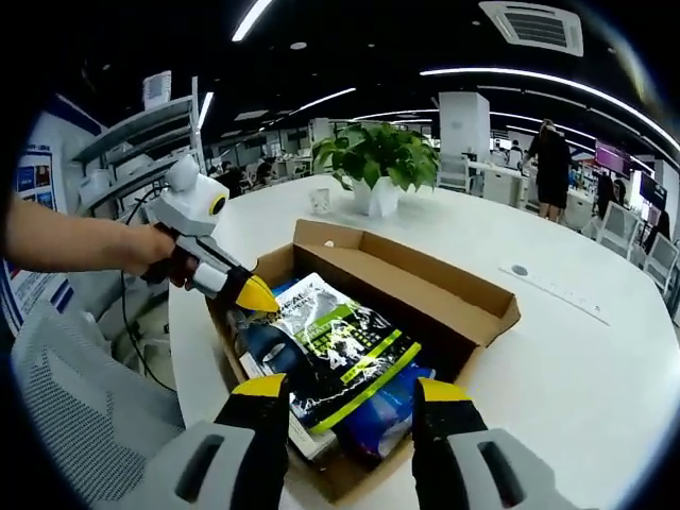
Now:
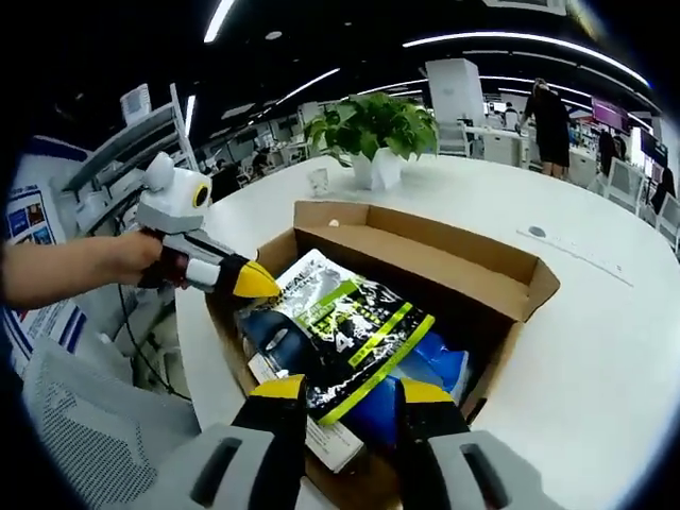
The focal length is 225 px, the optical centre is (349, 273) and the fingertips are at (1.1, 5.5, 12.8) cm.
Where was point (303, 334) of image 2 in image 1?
[299, 349]
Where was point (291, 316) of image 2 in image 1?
[289, 332]
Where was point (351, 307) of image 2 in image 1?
[345, 330]
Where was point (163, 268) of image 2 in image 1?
[172, 267]
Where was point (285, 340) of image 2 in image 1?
[281, 354]
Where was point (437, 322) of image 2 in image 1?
[422, 349]
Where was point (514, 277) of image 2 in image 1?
[489, 311]
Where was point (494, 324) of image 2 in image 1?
[460, 348]
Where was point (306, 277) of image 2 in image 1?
[304, 298]
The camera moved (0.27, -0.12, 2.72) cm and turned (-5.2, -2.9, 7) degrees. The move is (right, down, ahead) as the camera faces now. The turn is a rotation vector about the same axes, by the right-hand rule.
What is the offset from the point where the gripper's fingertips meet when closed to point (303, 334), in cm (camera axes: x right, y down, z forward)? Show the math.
Match in image 1: (299, 349)
Lens distortion: too large to triangulate
Depth ≈ 16.8 cm
Right of the camera ≈ -3.6 cm
Down from the camera ≈ 4.7 cm
Offset = (right, down, depth) − fingertips = (-3.6, 4.7, 16.8) − (1.1, 5.5, 12.8) = (-4.7, -0.8, 4.0) cm
If I closed now, would that point be between the fingertips? no
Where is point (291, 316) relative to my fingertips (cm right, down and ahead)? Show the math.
Match in image 1: (289, 332)
Lens distortion: too large to triangulate
Depth ≈ 19.3 cm
Right of the camera ≈ -5.1 cm
Down from the camera ≈ 3.8 cm
Offset = (right, down, depth) − fingertips = (-5.1, 3.8, 19.3) − (1.1, 5.5, 12.8) = (-6.2, -1.7, 6.5) cm
If I closed now, would that point be between the fingertips? no
